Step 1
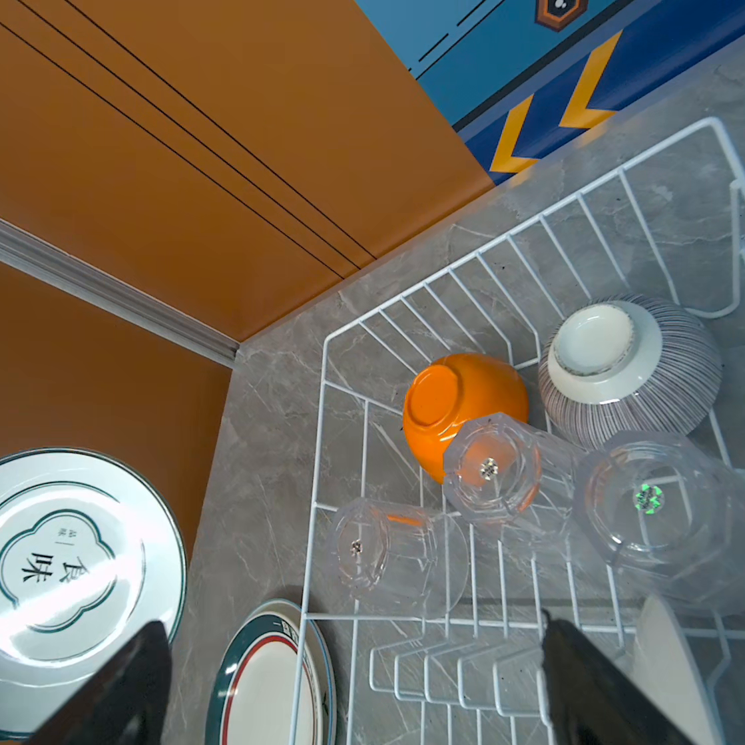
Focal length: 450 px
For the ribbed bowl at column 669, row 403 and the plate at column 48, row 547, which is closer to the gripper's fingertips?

the ribbed bowl

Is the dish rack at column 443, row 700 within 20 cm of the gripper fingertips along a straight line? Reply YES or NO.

NO

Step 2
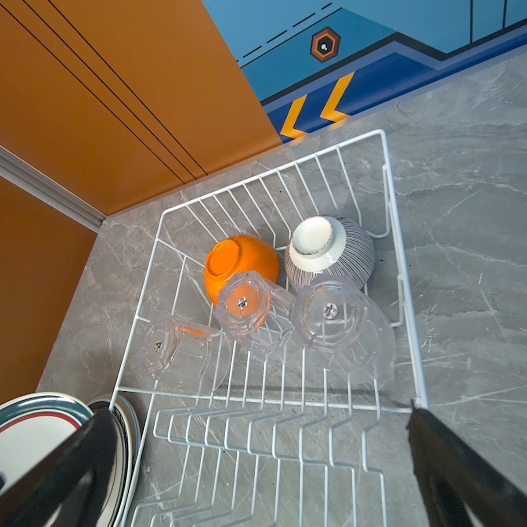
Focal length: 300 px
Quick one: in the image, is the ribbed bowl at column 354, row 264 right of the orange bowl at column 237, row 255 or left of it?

right

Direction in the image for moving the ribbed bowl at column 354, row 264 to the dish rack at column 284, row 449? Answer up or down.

down

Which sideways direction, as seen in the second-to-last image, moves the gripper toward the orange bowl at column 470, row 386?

right

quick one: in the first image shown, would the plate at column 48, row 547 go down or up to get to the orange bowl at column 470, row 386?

up

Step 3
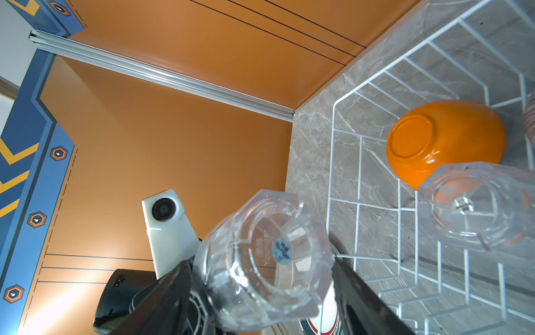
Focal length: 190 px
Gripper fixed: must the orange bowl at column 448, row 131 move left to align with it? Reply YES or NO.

YES

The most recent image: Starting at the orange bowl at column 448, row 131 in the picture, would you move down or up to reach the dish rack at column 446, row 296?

down

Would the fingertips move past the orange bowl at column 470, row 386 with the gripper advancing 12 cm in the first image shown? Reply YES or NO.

NO

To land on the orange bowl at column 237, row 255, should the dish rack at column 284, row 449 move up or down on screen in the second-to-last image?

up

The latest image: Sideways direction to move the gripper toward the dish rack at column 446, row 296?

right

